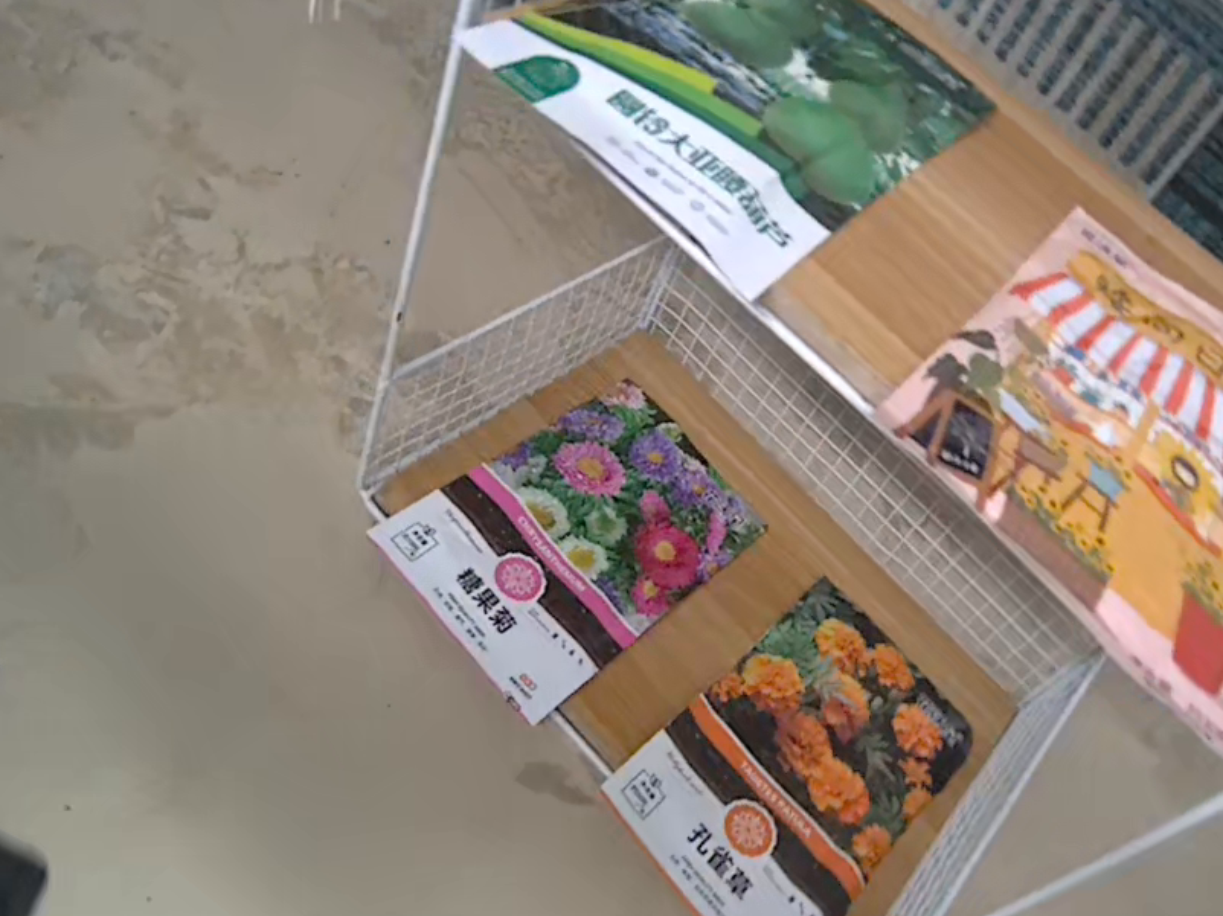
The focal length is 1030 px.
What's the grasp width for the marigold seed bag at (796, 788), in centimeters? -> 10.9 centimeters
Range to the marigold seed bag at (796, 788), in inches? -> 18.7 inches
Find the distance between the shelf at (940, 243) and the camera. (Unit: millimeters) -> 336 millimeters
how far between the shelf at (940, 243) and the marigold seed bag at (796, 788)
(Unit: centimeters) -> 25.4 centimeters
